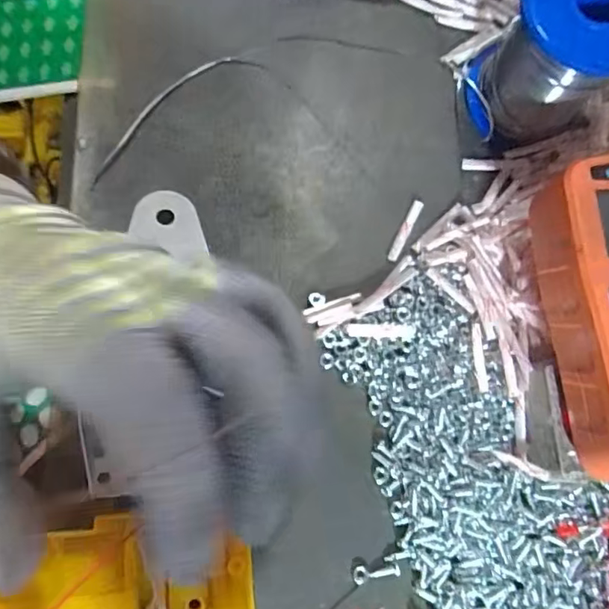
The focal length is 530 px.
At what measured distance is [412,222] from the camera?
0.27 meters

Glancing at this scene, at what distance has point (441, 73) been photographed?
28.8cm

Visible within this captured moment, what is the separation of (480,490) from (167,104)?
0.23m

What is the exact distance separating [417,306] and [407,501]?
8.9cm

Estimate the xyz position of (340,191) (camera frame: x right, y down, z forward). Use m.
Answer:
(0.017, -0.054, 0.265)

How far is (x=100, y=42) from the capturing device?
273 millimetres

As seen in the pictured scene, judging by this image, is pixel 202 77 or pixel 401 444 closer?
pixel 401 444

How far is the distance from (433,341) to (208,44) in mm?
182

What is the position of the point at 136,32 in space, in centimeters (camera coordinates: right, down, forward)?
(-8.3, -13.3, 27.3)

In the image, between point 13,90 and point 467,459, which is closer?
point 467,459

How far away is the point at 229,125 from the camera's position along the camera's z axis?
0.27 m

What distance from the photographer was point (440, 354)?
24.4cm

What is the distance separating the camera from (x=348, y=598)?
21.9 centimetres

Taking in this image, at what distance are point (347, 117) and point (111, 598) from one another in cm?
24.0

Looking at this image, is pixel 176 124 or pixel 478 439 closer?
pixel 478 439

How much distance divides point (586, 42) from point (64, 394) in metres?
0.24

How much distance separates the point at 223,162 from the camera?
263mm

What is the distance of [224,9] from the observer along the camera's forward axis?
280 mm

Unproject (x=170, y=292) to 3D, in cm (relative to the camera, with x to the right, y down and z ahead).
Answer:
(-3.4, -0.3, 13.4)

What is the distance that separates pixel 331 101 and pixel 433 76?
5.8cm

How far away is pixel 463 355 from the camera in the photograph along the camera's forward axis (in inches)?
9.61
